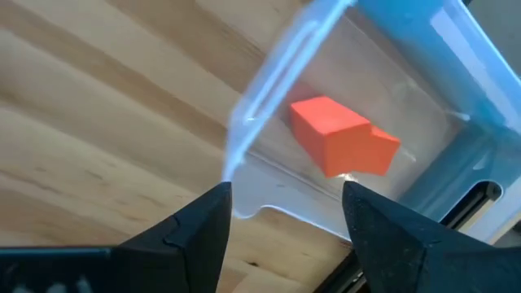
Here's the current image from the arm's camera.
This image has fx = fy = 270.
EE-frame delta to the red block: Right 32 mm, up 10 mm, forward 45 mm
